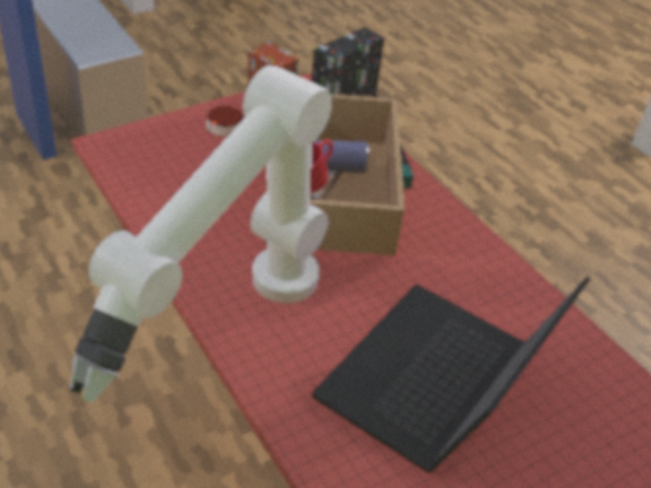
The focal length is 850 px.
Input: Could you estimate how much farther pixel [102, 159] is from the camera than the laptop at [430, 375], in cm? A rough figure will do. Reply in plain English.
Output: Close to 38 centimetres.
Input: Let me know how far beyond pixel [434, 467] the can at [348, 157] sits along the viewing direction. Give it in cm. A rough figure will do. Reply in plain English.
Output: Roughly 47 centimetres farther from the camera.
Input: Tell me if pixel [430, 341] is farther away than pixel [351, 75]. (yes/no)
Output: no
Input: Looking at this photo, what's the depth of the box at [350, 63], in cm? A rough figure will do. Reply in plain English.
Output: Depth: 191 centimetres.
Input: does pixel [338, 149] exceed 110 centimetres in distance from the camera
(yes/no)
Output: yes
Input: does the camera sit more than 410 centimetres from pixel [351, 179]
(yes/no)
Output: no
